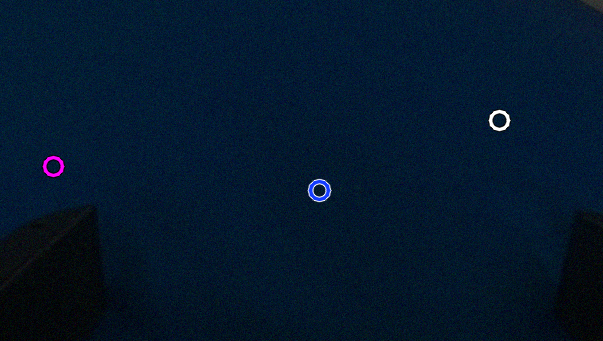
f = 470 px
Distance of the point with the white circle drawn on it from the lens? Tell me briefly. 4.2 in.
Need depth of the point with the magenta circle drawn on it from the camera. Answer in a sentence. That's 4.1 in.
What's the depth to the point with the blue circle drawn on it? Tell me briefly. Somewhere near 4.0 in.
